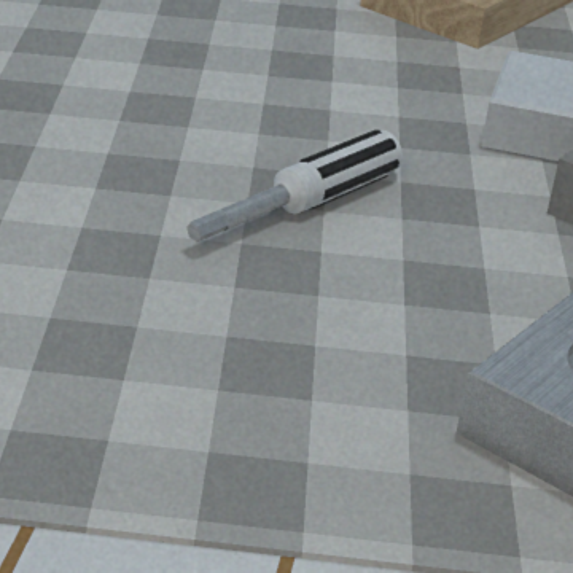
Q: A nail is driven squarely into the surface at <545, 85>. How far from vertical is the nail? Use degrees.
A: 0
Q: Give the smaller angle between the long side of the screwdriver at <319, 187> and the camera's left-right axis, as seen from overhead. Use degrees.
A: 45
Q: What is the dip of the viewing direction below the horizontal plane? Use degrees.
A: 33
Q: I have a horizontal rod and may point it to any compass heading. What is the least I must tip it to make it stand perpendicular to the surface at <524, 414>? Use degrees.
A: 0
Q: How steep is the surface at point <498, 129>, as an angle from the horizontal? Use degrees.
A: 90
